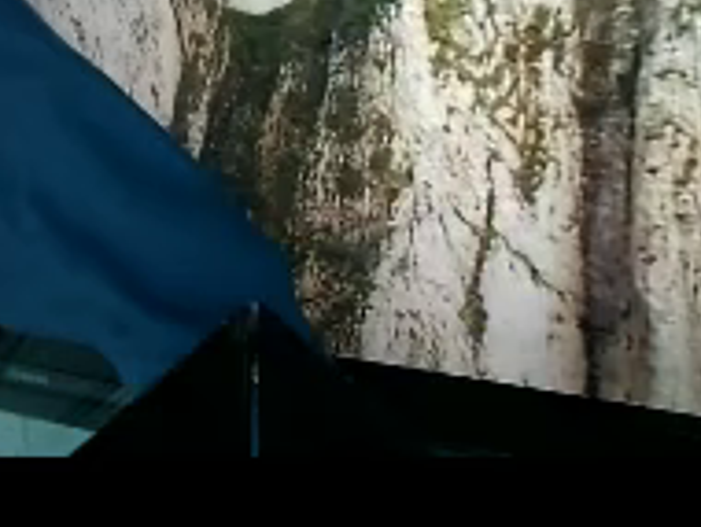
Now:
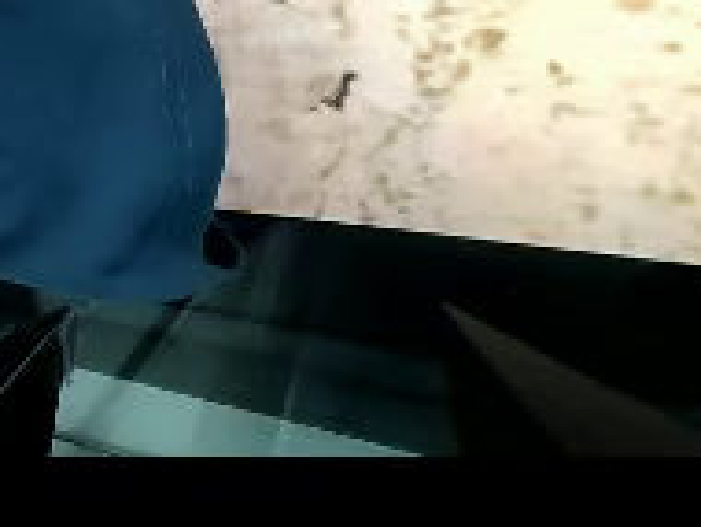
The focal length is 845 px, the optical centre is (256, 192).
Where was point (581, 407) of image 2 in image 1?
on the gripper
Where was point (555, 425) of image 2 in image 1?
on the gripper
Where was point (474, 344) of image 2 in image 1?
on the gripper
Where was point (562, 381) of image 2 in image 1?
on the gripper
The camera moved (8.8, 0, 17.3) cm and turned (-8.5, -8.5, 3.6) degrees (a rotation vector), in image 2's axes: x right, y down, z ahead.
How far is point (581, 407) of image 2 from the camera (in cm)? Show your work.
Match in image 1: it moves with the camera, so can't triangulate
Depth by eye ≈ 13.8 cm
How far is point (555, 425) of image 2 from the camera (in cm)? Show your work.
Match in image 1: it moves with the camera, so can't triangulate
Depth by eye ≈ 13.5 cm
